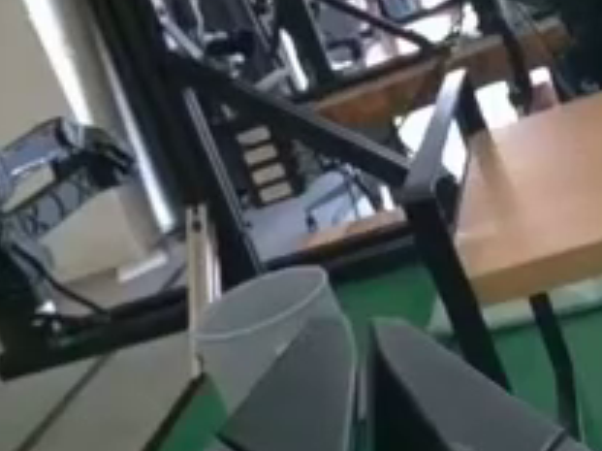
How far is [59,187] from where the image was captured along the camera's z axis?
2.854ft

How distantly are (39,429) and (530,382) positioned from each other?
2.948 m

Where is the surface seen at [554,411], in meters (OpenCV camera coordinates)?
(0.131, 0.096, 0.496)

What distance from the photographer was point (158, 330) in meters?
0.907

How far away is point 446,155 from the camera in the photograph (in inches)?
14.82

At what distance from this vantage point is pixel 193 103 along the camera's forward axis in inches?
31.97

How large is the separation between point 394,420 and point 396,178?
683 millimetres

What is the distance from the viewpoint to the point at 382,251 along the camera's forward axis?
2.671 feet

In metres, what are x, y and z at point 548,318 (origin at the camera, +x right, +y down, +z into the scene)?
(0.139, 0.052, 0.537)

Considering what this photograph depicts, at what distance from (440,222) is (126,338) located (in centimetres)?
64.9

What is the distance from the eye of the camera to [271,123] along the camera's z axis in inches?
30.95

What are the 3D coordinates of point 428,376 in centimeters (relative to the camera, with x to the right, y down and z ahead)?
(1.2, 1.4, 8.8)

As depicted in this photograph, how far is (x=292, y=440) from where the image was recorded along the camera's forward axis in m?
0.074

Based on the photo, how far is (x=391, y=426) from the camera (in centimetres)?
9.2

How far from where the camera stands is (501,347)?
1.916ft
